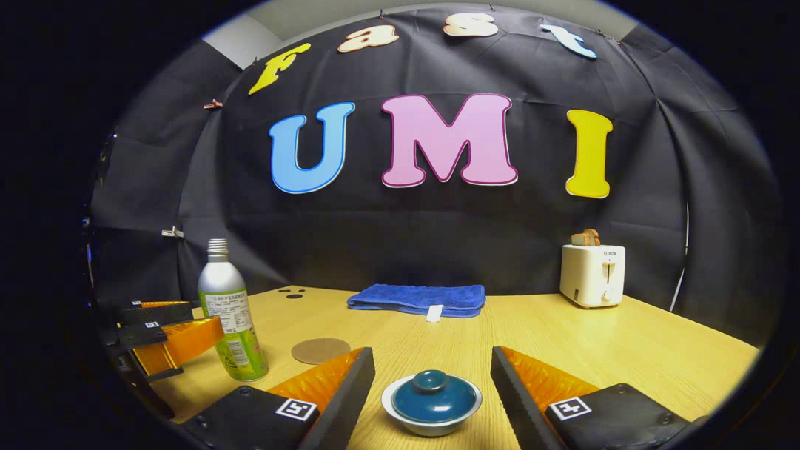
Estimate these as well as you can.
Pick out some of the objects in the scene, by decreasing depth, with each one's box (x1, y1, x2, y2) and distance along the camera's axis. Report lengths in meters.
blue letter U: [269, 102, 354, 194]; 0.623 m
blue towel: [347, 284, 485, 318]; 0.563 m
yellow letter I: [565, 110, 613, 198]; 0.560 m
pink letter M: [382, 94, 518, 187]; 0.554 m
white toaster: [559, 245, 625, 308]; 0.468 m
round brown coaster: [292, 338, 351, 365]; 0.306 m
bowl with blue lid: [381, 370, 482, 437]; 0.134 m

